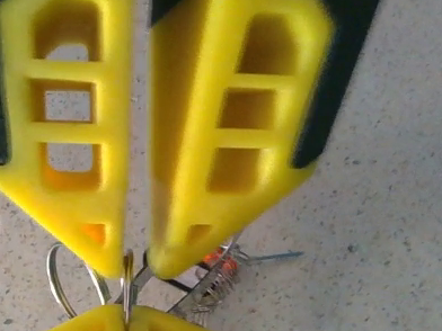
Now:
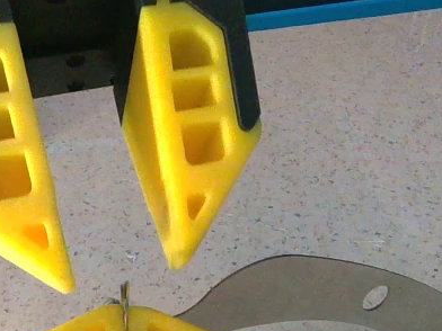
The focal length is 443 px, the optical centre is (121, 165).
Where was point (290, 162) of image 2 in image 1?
hidden
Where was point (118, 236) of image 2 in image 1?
hidden
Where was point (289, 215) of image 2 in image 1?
hidden
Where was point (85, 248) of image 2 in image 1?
hidden
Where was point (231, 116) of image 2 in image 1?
moved
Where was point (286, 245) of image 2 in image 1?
hidden
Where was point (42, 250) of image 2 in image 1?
moved
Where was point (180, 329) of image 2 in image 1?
on the gripper
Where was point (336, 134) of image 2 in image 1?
out of view
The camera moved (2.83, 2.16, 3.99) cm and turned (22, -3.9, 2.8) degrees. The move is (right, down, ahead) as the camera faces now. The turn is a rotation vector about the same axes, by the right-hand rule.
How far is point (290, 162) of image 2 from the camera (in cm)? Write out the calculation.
Same point in image 1: hidden, so can't triangulate
Estimated depth ≈ 34.7 cm
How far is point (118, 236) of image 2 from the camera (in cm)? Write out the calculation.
Same point in image 1: hidden, so can't triangulate
Estimated depth ≈ 31.4 cm
